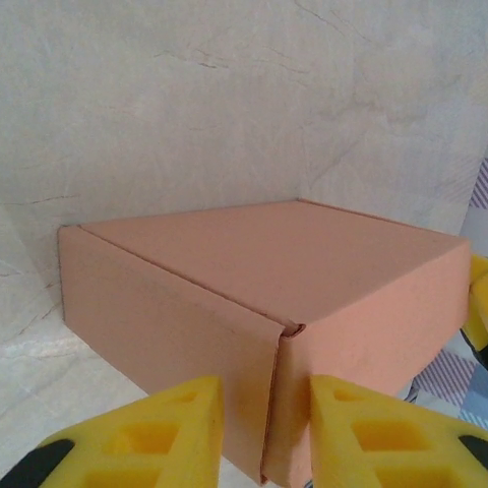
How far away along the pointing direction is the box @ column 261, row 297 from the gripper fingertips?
1.7 centimeters

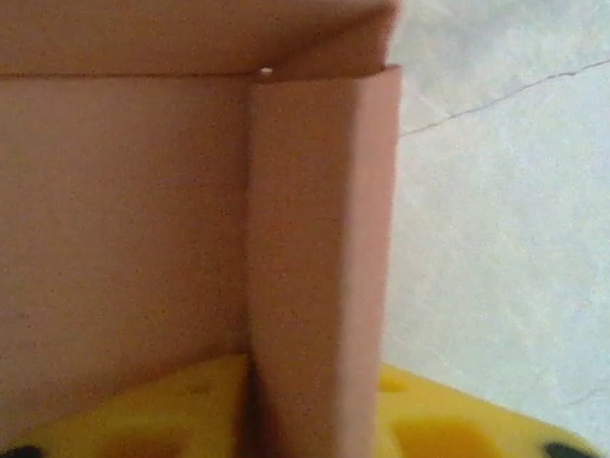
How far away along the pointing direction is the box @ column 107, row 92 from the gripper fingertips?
0.9 centimeters

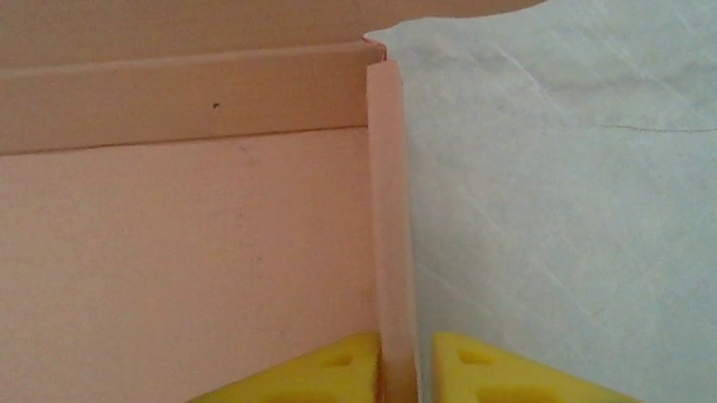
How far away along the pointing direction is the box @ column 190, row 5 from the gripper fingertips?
1.5 centimeters

